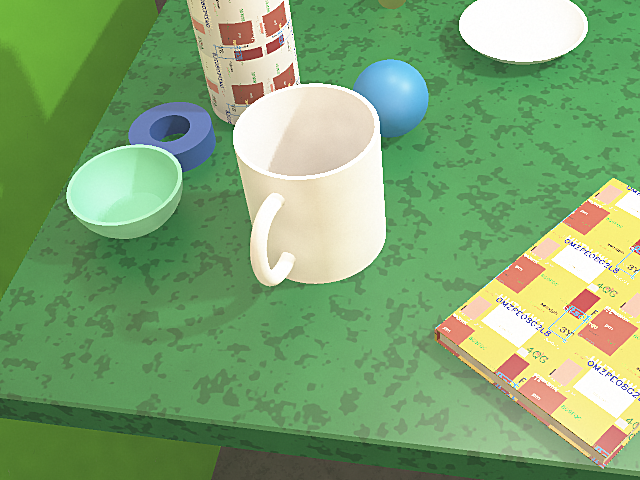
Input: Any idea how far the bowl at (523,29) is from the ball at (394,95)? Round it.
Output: approx. 18 centimetres
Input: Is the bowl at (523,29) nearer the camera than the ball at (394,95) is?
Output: no
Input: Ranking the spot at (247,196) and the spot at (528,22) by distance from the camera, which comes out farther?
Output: the spot at (528,22)
